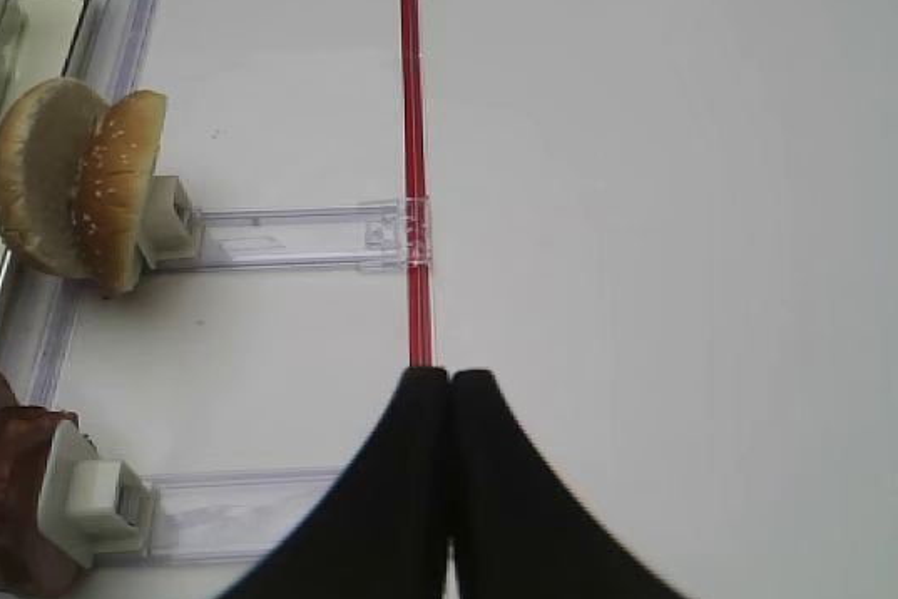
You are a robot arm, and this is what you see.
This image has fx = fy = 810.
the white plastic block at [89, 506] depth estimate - 11.3 inches.
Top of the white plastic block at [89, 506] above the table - 2.2 inches.
